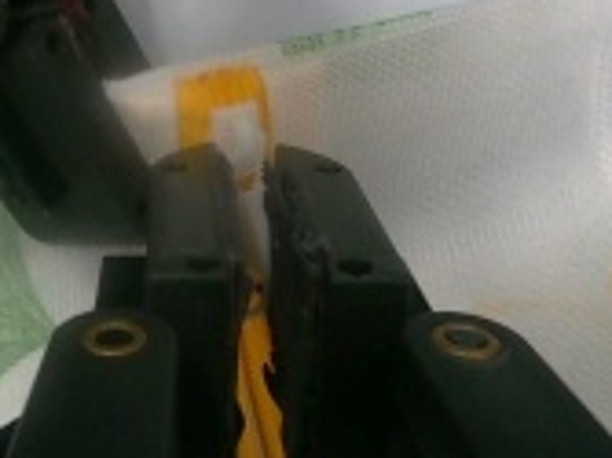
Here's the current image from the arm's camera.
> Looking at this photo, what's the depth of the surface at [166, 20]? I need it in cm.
~15.8 centimetres
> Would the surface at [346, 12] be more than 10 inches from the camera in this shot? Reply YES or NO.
NO
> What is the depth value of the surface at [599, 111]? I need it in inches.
~5.3 inches
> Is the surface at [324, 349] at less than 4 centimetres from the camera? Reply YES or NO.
NO
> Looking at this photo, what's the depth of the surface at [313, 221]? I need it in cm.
~8.1 centimetres
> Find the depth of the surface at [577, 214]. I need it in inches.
~5.2 inches
